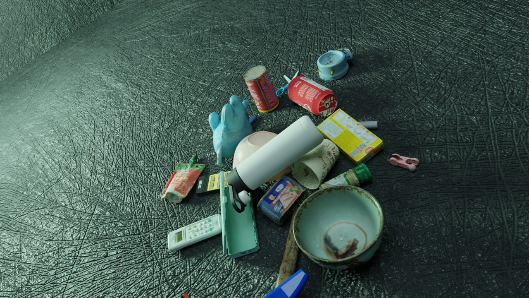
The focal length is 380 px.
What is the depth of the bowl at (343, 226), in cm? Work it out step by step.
Edge pixels: (293, 226), (383, 226)
True size ≈ 16.5 cm
Size in pixels = 383 - 293 = 90 px
Distance from the camera = focal length * true size / size in pixels = 380 * 16.5 / 90 = 69.7 cm
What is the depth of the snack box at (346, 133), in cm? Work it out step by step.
Edge pixels: (328, 116), (373, 156)
True size ≈ 14.0 cm
Size in pixels = sqrt((373 - 328)^2 + (156 - 116)^2) = 60 px
Distance from the camera = focal length * true size / size in pixels = 380 * 14.0 / 60 = 88.7 cm
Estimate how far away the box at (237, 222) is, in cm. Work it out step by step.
Edge pixels: (225, 172), (233, 258)
True size ≈ 18.7 cm
Size in pixels = sqrt((233 - 225)^2 + (258 - 172)^2) = 86 px
Distance from the camera = focal length * true size / size in pixels = 380 * 18.7 / 86 = 82.6 cm
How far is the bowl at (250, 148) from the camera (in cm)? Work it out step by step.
Edge pixels: (232, 167), (290, 167)
True size ≈ 13.7 cm
Size in pixels = 290 - 232 = 58 px
Distance from the camera = focal length * true size / size in pixels = 380 * 13.7 / 58 = 89.8 cm
